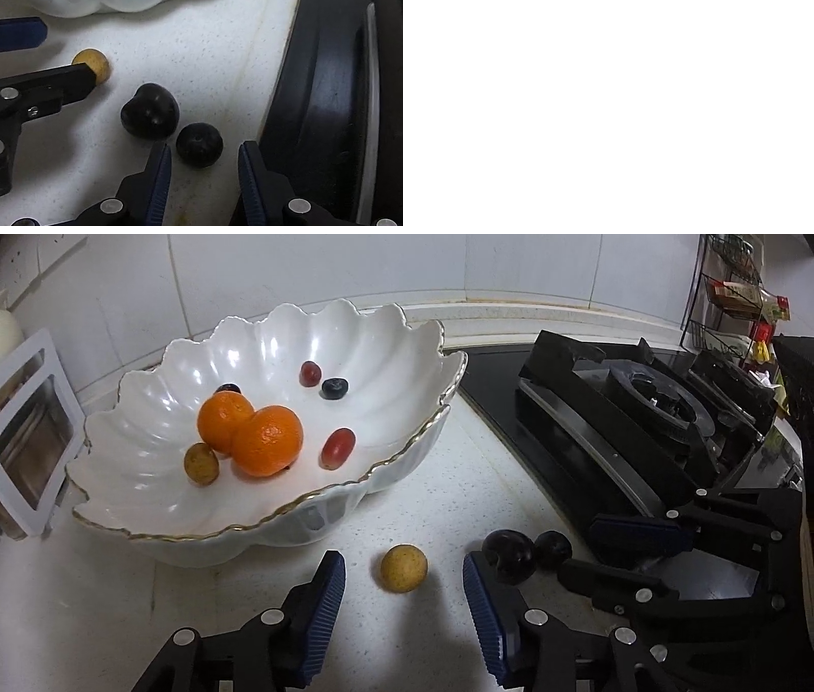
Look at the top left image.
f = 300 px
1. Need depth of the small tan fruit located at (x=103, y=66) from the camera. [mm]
167 millimeters
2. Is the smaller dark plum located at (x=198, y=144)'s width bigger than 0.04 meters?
No
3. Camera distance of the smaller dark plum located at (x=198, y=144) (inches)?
5.4 inches
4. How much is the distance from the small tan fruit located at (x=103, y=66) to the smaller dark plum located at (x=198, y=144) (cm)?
7.4 centimeters
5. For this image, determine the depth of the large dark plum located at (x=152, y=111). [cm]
13.8 centimeters
